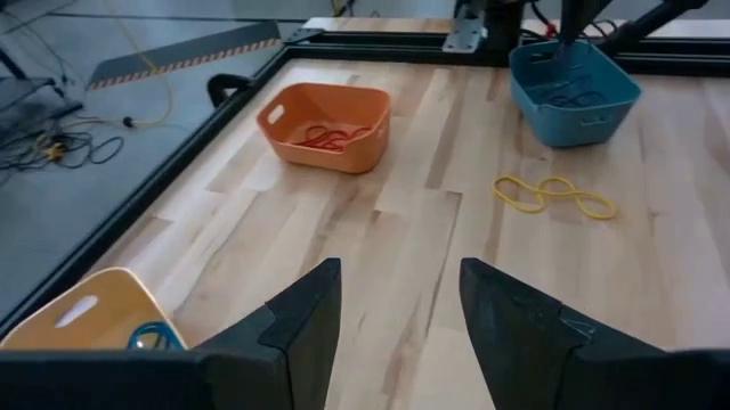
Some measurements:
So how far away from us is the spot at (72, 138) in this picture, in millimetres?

2299

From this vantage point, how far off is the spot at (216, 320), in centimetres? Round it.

33

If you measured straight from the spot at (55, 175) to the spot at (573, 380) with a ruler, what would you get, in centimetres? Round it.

267

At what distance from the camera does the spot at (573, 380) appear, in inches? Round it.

2

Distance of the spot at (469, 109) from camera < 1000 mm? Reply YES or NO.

YES

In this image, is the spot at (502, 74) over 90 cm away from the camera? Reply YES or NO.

NO

